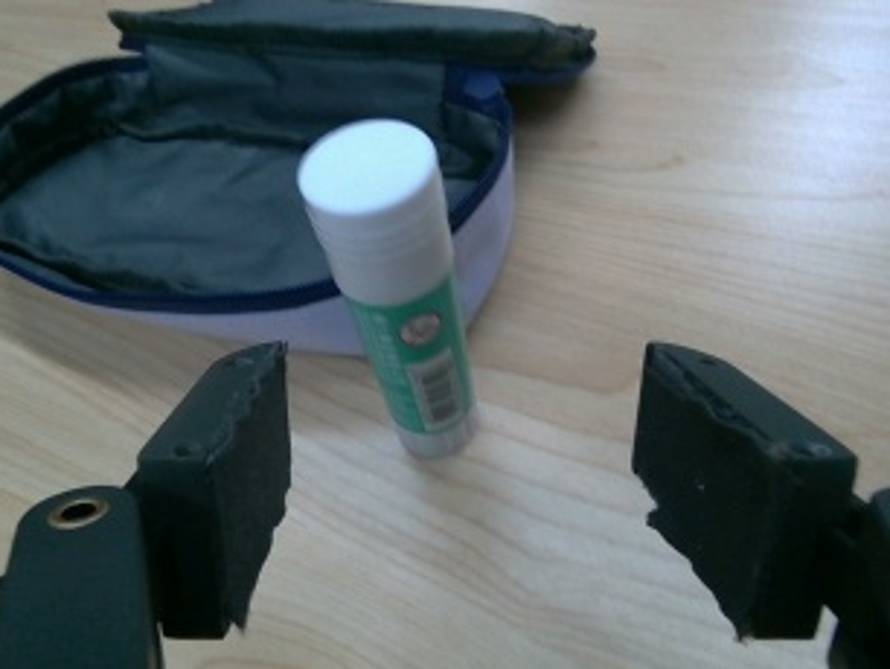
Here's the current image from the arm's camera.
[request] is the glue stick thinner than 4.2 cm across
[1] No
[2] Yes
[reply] 2
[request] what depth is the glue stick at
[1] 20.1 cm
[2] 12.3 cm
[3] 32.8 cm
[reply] 2
